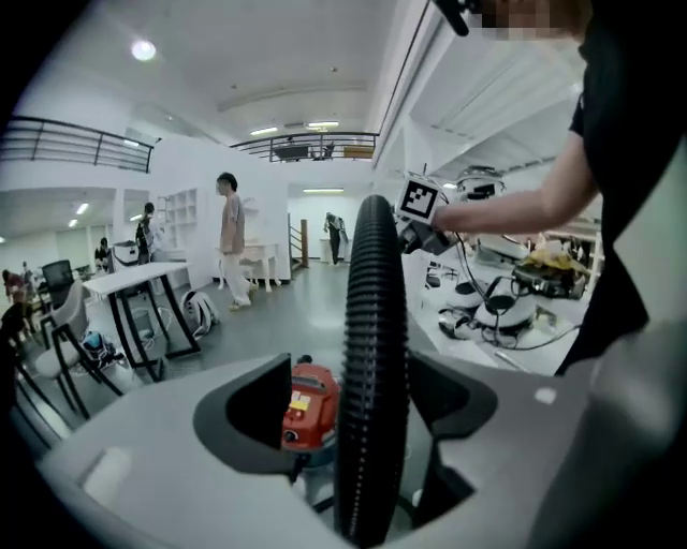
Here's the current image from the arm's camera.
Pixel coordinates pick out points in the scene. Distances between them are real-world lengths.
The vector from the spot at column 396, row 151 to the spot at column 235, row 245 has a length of 2.99 m.
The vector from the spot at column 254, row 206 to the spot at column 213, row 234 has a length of 1.03 m.
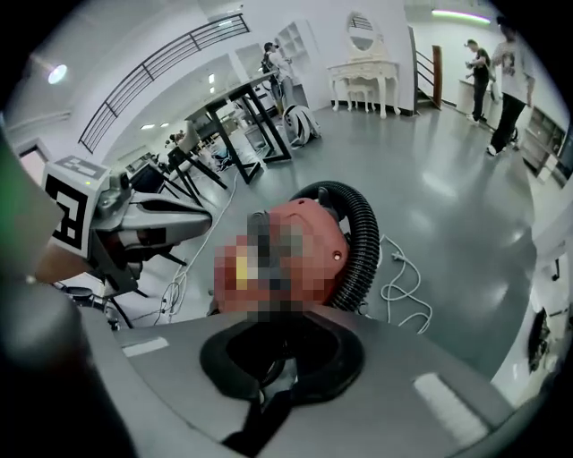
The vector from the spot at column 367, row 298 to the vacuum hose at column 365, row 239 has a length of 0.46 m.
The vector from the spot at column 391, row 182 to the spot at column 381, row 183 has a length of 0.07 m.
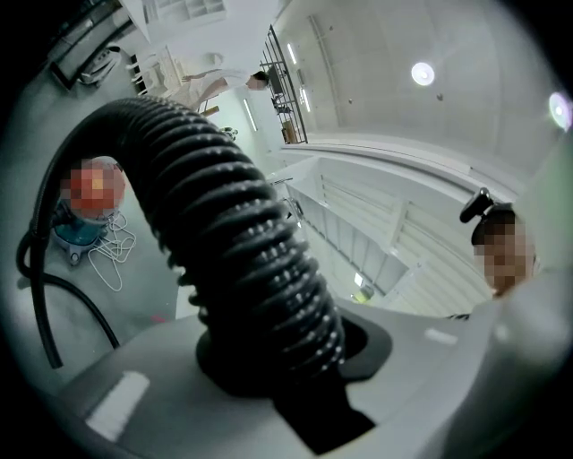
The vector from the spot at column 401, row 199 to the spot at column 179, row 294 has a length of 2.51 m.
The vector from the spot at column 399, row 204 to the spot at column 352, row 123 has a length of 5.01 m.
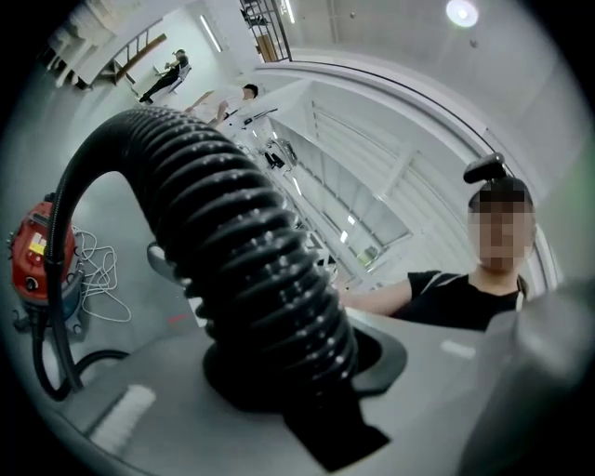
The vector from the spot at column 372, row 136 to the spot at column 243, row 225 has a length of 2.29 m.
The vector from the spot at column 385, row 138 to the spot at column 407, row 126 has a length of 0.53 m.
